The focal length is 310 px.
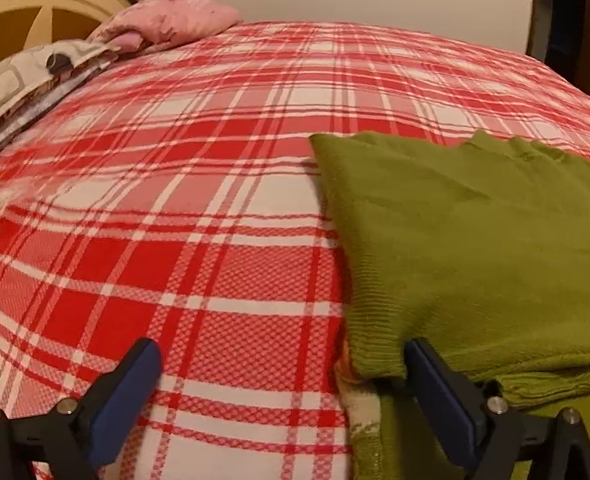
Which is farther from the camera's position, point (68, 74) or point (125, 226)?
point (68, 74)

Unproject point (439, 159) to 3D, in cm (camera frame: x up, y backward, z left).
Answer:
(6.4, -21.5, -11.3)

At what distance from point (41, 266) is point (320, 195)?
195mm

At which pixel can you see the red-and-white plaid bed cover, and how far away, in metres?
[167, 224], 0.177 metres

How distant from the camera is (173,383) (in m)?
0.11

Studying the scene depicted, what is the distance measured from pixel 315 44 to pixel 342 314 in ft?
2.00

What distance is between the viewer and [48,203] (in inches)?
7.75

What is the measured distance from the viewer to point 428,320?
0.11m

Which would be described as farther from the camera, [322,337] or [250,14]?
[250,14]

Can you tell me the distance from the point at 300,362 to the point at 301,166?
5.61 inches

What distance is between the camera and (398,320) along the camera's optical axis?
10.8 cm

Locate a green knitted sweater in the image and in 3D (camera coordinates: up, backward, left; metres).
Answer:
(488, 234), at (0.004, -0.156, -0.115)

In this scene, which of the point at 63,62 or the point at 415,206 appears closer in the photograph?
the point at 415,206

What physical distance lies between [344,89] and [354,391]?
318mm

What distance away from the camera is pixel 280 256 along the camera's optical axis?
156mm

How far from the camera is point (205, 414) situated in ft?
0.33

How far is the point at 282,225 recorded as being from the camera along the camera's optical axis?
0.17 meters

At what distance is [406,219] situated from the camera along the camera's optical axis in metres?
0.15

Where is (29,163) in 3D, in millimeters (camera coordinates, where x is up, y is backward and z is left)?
(108, -280, 346)
